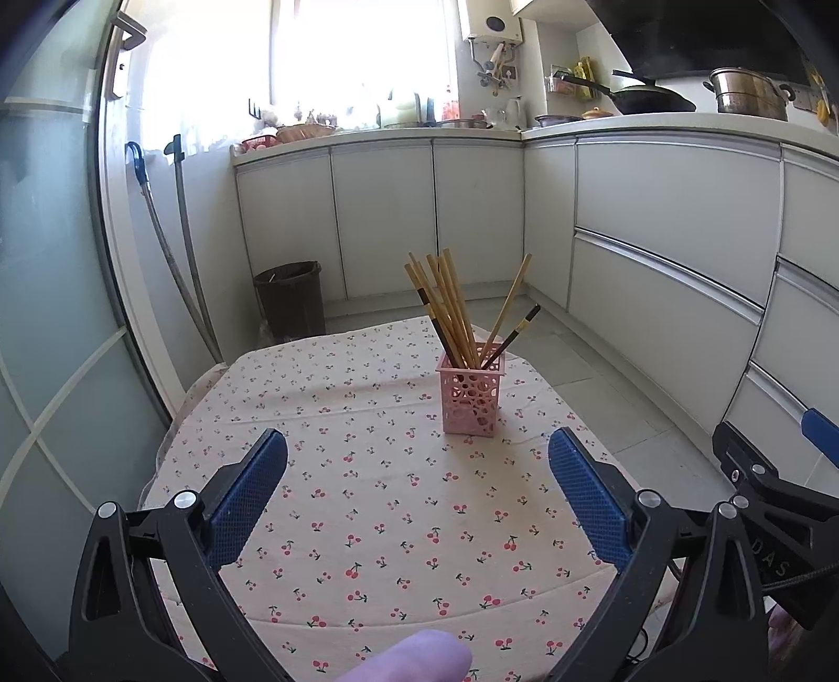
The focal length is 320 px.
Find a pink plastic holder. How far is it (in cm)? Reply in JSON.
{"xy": [467, 392], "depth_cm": 37.1}
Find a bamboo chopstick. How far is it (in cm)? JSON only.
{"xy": [517, 283], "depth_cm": 38.3}
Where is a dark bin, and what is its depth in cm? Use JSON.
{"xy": [289, 289], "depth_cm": 101.1}
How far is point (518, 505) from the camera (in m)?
0.30
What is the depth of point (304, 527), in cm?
28.5
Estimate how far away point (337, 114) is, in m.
1.43
